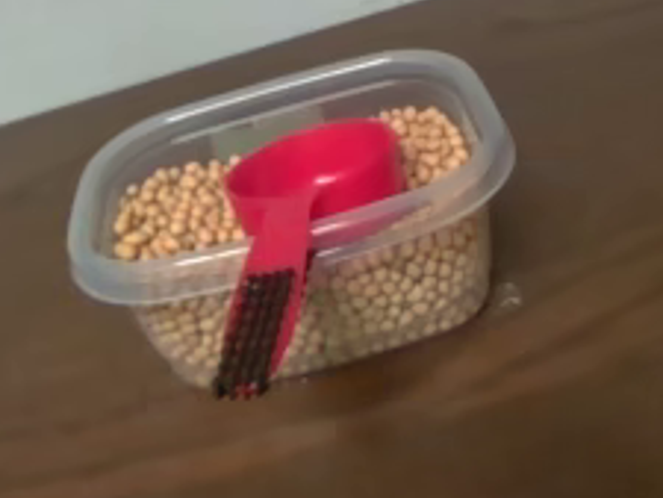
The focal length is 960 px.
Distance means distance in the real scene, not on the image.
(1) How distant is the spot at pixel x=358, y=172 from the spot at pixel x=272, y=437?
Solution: 97 mm
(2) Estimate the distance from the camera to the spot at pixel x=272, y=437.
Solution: 339 mm
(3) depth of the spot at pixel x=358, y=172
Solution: 334 mm
